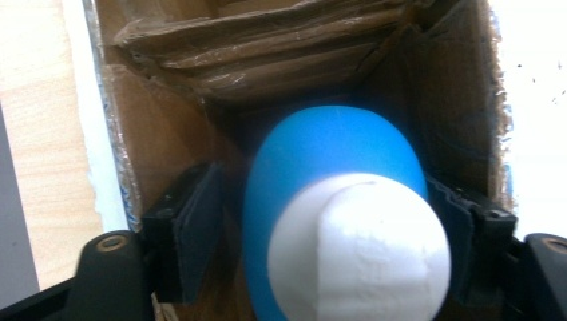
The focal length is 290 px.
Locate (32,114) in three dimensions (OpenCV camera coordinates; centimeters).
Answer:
(-23.5, -4.4, 26.9)

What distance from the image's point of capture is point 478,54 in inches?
2.97

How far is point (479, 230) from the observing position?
0.213 ft

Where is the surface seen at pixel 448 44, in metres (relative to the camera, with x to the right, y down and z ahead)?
(0.049, -0.035, 0.086)

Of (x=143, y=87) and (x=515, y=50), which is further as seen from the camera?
(x=515, y=50)

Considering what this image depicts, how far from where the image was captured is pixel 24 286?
0.921ft

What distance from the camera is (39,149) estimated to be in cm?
27.0

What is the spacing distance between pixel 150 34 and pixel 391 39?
0.298ft

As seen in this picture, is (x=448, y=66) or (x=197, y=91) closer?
(x=448, y=66)

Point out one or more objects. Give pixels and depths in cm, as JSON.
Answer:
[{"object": "brown box walls", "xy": [268, 60], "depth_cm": 12.6}]

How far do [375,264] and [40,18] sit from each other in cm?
35.4

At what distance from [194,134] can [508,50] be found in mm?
261

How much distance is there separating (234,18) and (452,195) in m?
0.08

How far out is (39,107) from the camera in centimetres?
26.9

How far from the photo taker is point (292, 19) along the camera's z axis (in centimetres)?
9.2

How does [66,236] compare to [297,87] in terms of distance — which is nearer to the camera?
[297,87]

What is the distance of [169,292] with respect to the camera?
68mm

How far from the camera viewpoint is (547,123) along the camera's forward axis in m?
0.24
